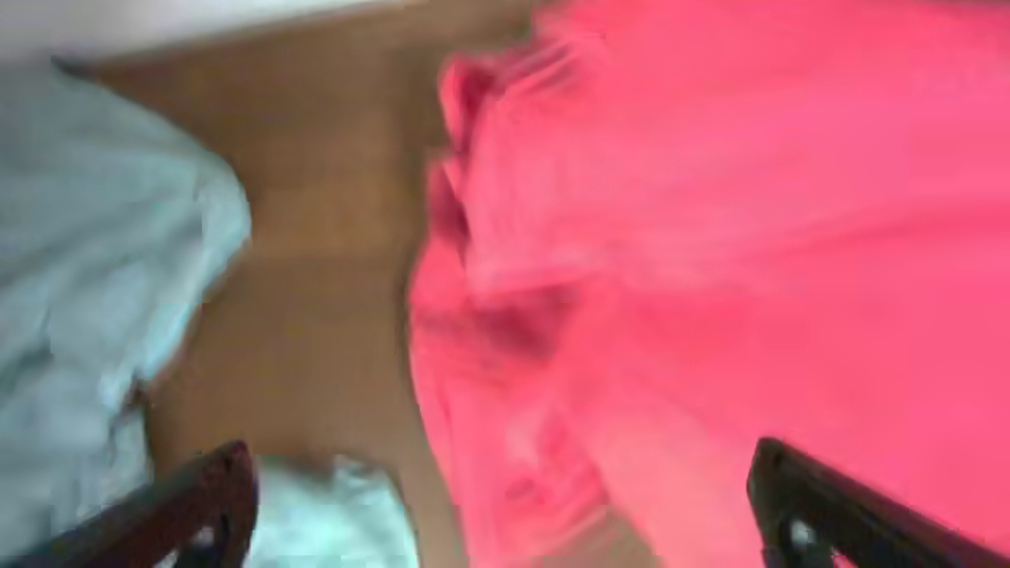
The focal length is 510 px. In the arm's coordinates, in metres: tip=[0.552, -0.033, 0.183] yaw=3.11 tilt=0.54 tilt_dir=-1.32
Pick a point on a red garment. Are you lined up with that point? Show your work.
Red garment: pixel (714, 275)
Where the gripper would land: (560, 367)
Gap right in the image ≈ 0.081 m
Gap up in the image ≈ 0.050 m
Image right, in the arm's axes = (cos(yaw), sin(yaw)) = (cos(3.11), sin(3.11)) = (-1.000, 0.032)
Image up, in the arm's axes = (-sin(yaw), cos(yaw)) = (-0.032, -1.000)
Move = gap right · image right + gap up · image up = 0.081 · (-1.000, 0.032) + 0.050 · (-0.032, -1.000) = (-0.083, -0.047) m
Target = tip + move = (0.552, -0.033) + (-0.083, -0.047) = (0.469, -0.080) m
Length of the move = √((-0.083)² + (-0.047)²) = 0.095 m
Lined up (within 0.02 m)? 0.095 ≥ 0.02, so no
